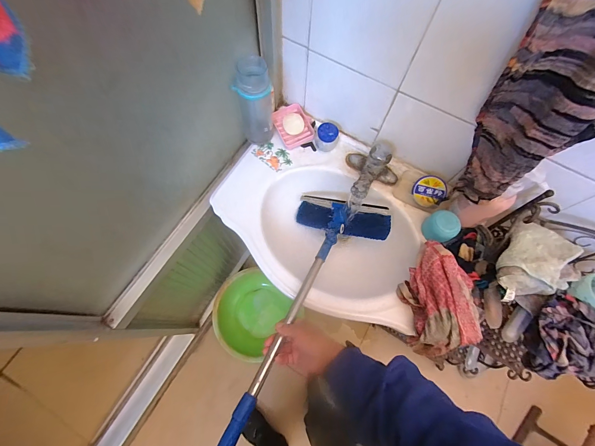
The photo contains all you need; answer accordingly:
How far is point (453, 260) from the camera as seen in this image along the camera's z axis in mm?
544

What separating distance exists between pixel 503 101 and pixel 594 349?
466 millimetres

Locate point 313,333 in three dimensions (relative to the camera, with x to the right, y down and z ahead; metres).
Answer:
(0.028, 0.187, 0.473)

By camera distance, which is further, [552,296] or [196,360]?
[196,360]

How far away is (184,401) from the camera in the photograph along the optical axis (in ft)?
3.62

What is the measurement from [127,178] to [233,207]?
0.22 meters

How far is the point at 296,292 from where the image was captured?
1.871 feet

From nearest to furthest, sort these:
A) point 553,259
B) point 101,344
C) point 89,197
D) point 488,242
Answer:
point 89,197 → point 553,259 → point 488,242 → point 101,344

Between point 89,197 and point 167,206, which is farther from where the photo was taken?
point 167,206

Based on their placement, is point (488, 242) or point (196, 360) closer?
point (488, 242)

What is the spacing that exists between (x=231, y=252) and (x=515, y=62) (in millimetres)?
992

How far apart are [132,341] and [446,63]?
1.33m

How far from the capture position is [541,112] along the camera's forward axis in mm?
401

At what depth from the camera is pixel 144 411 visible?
3.528ft

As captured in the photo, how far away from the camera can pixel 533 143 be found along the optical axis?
40.5 centimetres

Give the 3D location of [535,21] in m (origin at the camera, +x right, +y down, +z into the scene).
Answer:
(0.293, -0.248, 0.343)

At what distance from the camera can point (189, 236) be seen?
69.2cm

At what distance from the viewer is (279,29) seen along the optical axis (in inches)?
22.54

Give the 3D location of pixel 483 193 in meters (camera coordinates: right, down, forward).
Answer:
(0.340, -0.054, 0.509)

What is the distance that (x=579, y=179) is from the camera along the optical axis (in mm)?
482

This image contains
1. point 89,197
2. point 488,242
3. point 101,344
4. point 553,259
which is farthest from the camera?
point 101,344

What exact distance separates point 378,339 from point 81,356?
1181 millimetres

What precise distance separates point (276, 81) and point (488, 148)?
0.48m
